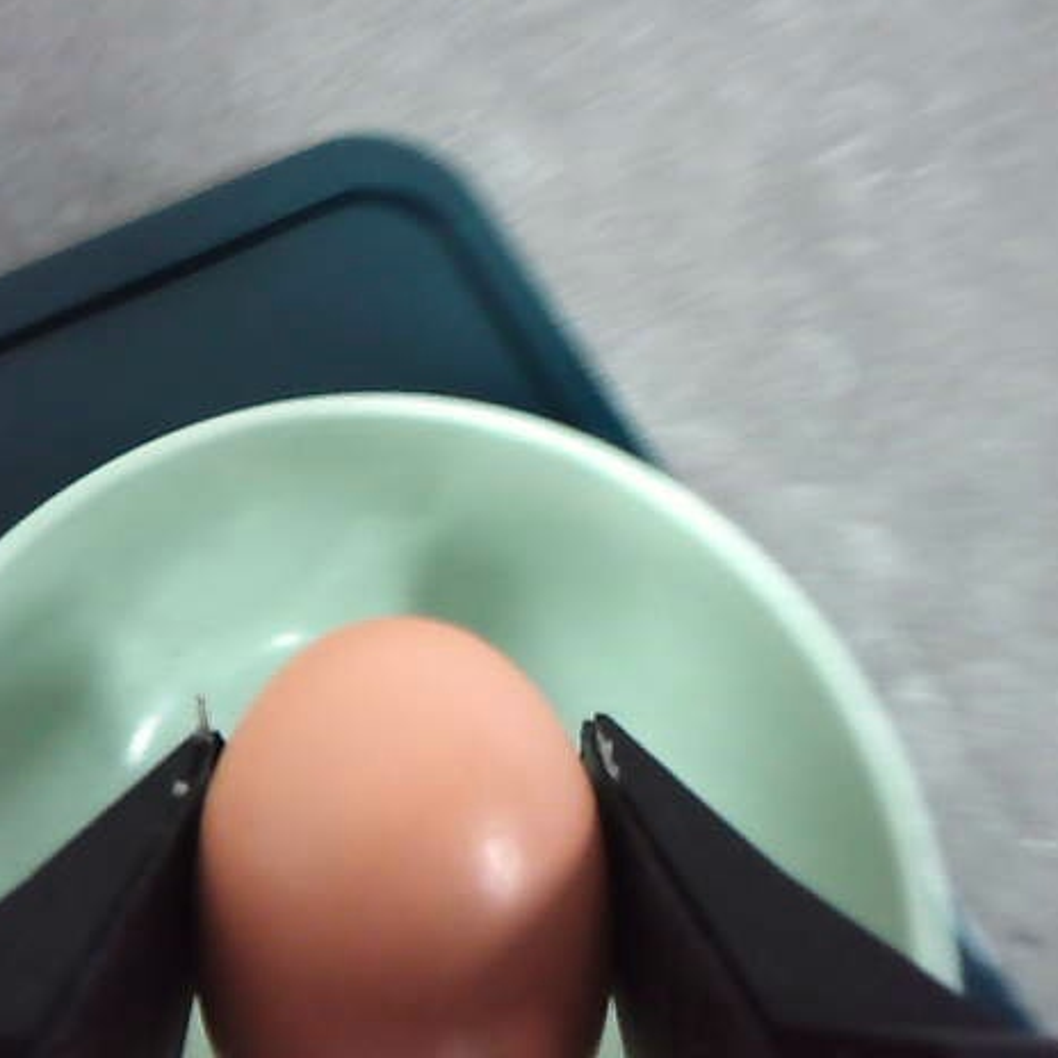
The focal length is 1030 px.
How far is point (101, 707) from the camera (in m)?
0.161
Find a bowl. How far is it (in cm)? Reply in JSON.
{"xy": [149, 591], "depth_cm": 15.3}
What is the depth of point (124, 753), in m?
0.168
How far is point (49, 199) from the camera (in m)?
0.214
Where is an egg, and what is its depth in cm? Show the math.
Pixel: (404, 847)
Opposite edges: (201, 837), (600, 837)
Apparent size = 600 − 201 = 399 px
Real size ≈ 3.9 cm
Distance from the camera = focal length × real size / apparent size = 1030 × 3.9 / 399 = 10.1 cm
